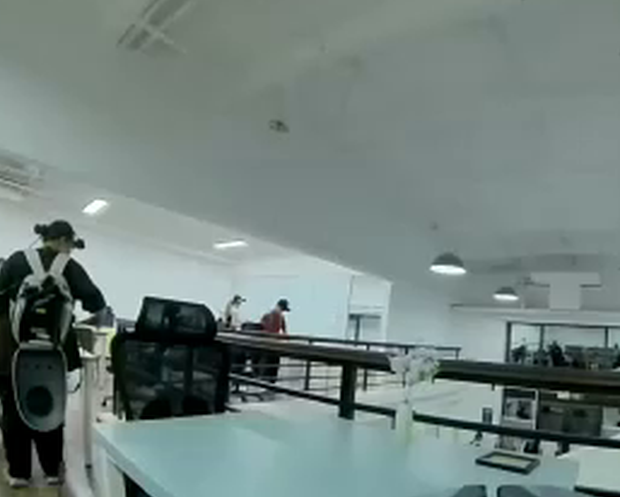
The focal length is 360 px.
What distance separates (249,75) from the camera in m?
3.560

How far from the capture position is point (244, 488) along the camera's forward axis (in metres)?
0.684

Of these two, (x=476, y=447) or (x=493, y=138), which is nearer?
(x=476, y=447)

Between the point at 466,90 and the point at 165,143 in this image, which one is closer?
the point at 466,90

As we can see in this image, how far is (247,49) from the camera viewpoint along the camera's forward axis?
327.5 cm

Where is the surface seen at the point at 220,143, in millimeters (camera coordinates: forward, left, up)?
(3777, 878, 991)

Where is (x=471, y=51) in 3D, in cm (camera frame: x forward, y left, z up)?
(260.1, -112.2, 161.8)

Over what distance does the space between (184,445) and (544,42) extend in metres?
3.156

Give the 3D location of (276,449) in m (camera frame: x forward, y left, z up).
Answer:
(0.945, 0.124, -0.525)

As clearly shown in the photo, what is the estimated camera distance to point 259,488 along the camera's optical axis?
27.14 inches

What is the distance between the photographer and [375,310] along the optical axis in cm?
601.6

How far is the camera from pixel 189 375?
1.573 metres

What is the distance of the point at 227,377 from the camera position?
1659 mm

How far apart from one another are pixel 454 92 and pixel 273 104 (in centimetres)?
176.1

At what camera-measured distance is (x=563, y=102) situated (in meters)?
2.610

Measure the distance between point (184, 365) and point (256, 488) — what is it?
3.198 ft

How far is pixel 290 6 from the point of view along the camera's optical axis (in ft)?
9.081

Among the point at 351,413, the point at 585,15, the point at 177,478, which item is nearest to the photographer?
the point at 177,478

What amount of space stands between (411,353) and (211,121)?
10.792ft

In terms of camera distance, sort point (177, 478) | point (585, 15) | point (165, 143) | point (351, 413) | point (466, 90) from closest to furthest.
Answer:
point (177, 478) < point (351, 413) < point (585, 15) < point (466, 90) < point (165, 143)

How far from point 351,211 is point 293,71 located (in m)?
1.872

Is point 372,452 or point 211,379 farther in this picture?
point 211,379

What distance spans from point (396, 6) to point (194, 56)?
1.869 m
